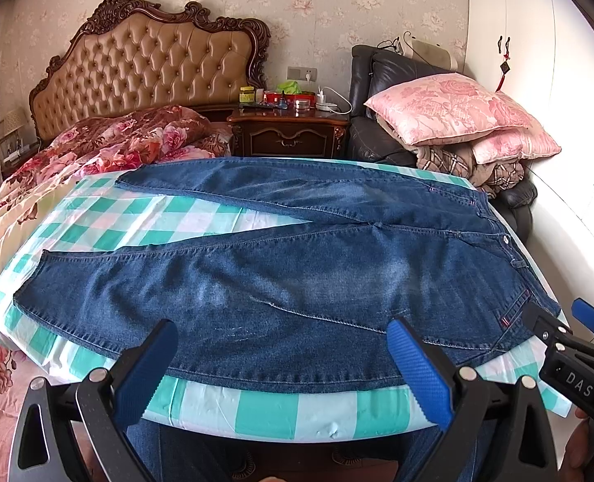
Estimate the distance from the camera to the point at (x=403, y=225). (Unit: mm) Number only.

390

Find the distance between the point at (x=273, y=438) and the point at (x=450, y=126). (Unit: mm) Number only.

921

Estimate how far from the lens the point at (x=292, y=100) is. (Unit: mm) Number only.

1168

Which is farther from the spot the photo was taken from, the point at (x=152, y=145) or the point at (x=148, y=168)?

point at (x=152, y=145)

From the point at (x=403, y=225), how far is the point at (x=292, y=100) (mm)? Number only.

1058

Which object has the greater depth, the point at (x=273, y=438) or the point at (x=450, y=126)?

point at (x=450, y=126)

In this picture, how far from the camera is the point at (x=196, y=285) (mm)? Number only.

302

